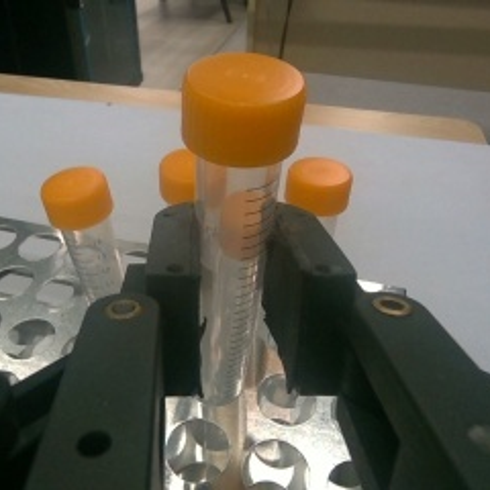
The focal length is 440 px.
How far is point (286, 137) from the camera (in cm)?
7.3
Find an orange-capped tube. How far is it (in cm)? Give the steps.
Location: (319, 184)
Edge pixels: (288, 175), (347, 204)
Apparent span = sqrt((347 - 288)**2 + (204 - 175)**2) = 66 px
Physical span ~ 2.1 cm
Distance = focal length * physical span / apparent span = 440 * 2.1 / 66 = 14.0 cm
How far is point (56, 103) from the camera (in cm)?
50.0
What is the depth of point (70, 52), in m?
1.55
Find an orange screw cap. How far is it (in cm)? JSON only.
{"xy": [176, 168], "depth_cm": 14.5}
